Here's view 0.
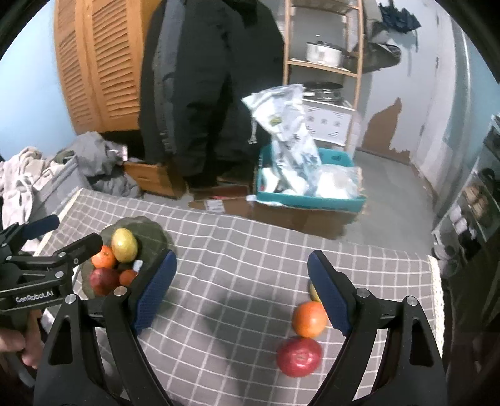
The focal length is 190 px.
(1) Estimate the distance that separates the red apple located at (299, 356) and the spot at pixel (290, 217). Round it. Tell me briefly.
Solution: Around 43 centimetres.
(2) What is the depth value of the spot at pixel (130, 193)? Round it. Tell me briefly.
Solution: Roughly 94 centimetres from the viewpoint.
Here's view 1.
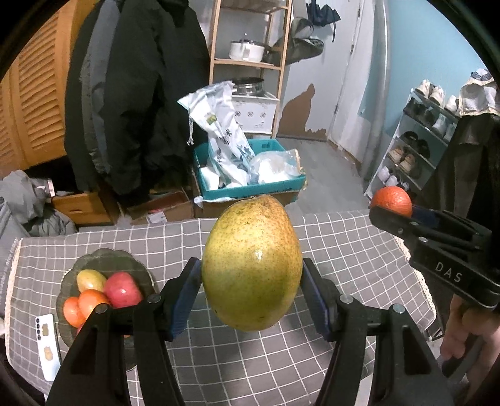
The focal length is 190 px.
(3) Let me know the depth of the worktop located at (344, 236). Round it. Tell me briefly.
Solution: It's about 45 centimetres away.
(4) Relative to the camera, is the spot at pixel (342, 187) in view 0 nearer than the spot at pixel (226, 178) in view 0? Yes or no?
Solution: Yes
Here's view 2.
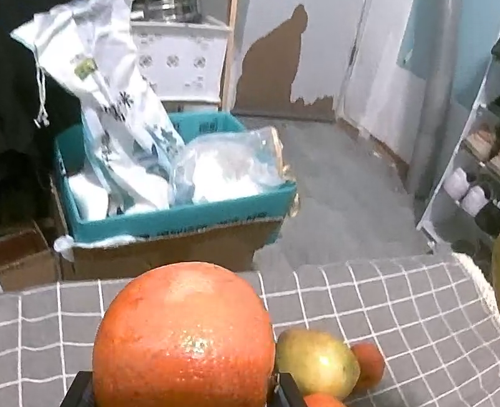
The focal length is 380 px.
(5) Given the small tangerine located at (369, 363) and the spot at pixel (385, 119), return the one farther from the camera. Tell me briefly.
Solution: The spot at pixel (385, 119).
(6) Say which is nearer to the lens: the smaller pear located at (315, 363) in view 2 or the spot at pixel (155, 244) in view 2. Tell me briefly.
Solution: The smaller pear located at (315, 363) in view 2 is nearer the lens.
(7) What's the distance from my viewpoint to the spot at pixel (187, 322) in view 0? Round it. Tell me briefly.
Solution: 28 centimetres, roughly.
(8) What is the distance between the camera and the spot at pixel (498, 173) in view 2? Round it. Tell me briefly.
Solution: Around 100 centimetres.
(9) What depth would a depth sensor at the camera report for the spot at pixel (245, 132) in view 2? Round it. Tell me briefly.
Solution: About 57 centimetres from the camera.
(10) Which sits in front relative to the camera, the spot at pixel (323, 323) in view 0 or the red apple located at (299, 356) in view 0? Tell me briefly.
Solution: The red apple located at (299, 356) in view 0 sits closer.
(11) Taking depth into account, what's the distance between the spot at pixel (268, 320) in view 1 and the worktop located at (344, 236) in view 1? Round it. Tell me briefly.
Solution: Close to 43 centimetres.
